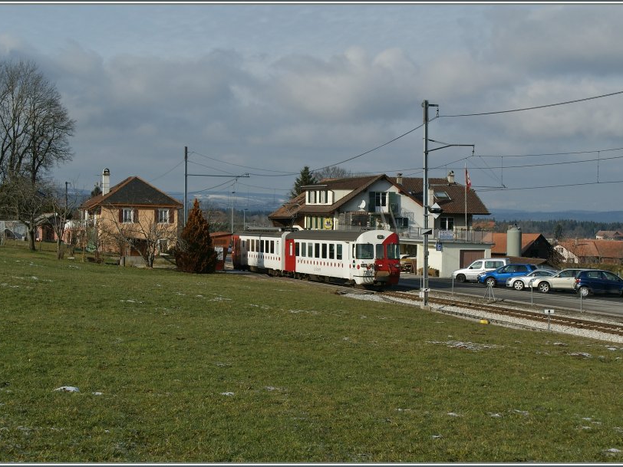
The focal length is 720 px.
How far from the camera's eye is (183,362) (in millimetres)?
13475

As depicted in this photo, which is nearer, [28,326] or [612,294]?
[28,326]

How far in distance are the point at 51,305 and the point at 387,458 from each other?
14012 millimetres

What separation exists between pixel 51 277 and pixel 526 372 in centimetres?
1944

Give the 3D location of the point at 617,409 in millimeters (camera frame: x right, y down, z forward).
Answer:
(4789, 2752, 11227)

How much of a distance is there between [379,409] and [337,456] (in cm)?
242

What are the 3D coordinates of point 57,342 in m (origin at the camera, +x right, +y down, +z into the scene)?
(-5.06, 2.17, 14.50)

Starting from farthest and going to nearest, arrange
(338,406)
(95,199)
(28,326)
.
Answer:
1. (95,199)
2. (28,326)
3. (338,406)

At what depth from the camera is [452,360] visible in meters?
15.3

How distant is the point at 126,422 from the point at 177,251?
37758mm

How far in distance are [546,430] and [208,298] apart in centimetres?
1652

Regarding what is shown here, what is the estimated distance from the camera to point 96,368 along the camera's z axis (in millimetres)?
12499

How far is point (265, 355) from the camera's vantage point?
14676 mm

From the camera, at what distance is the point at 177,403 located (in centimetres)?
1035

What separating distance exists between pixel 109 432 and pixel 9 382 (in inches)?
126

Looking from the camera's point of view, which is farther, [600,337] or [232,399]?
[600,337]

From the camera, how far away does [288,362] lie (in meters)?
14.0

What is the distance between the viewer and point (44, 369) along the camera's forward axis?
12.1 metres

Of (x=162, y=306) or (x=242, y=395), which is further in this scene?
(x=162, y=306)

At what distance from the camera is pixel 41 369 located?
477 inches

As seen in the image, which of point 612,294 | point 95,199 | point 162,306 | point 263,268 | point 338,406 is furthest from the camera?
point 95,199

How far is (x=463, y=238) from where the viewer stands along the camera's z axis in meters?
56.4

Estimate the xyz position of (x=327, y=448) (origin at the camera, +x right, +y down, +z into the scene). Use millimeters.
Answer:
(195, 2542, 8513)
